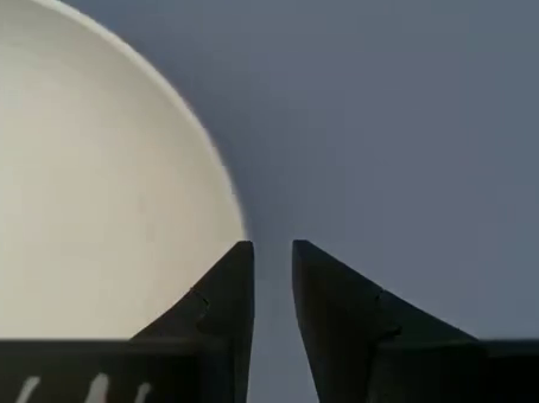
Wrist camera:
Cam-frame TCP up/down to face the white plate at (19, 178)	up
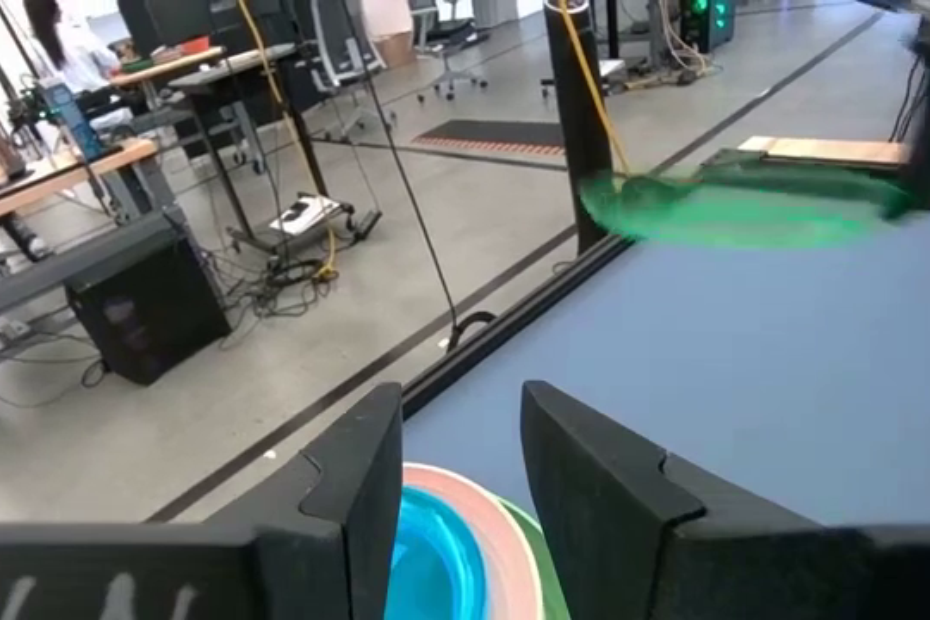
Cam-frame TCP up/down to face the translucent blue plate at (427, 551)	down
